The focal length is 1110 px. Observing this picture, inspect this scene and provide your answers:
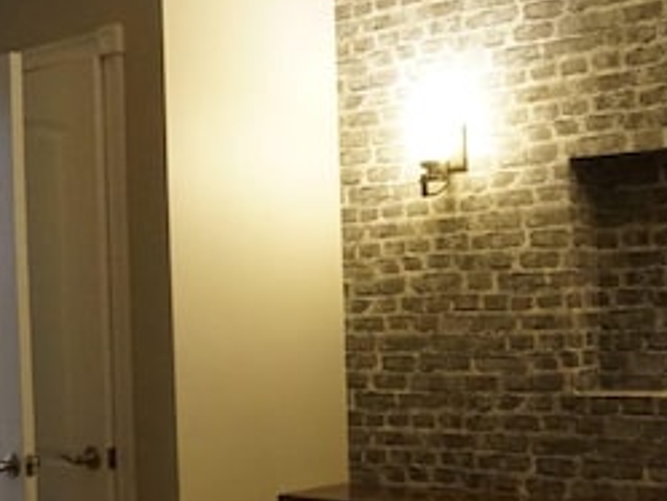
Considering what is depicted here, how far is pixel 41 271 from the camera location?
12.3ft

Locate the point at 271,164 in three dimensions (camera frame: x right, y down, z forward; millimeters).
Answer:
(-206, -287, 3788)

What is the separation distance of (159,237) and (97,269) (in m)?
0.28

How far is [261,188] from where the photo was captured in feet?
12.3

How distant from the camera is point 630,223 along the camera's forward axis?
3.62 metres

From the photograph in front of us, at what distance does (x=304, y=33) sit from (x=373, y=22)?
10.1 inches

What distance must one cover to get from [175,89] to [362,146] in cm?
83

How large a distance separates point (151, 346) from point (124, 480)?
0.44 m

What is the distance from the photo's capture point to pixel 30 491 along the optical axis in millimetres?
3250

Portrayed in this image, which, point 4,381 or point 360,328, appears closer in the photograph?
point 4,381

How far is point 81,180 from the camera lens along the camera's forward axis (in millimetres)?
3623

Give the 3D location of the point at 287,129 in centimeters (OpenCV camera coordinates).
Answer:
(-15, -41, 386)

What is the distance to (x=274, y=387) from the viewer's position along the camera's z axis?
3.74 m

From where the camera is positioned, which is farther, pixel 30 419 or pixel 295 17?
pixel 295 17

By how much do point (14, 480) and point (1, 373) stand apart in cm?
33

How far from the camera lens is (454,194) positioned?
3.79 metres

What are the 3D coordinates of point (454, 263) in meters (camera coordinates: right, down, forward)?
(0.42, 0.05, 3.79)

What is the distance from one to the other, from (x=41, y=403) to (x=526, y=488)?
5.39 feet

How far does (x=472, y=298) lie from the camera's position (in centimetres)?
375

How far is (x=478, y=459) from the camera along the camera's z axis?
3705 mm
